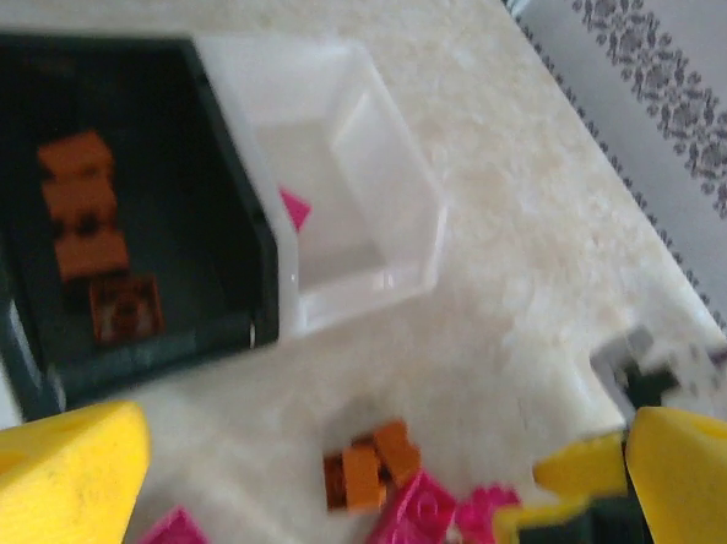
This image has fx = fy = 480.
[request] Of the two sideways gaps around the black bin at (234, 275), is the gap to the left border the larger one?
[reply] no
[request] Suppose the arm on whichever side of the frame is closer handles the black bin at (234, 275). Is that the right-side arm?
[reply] no
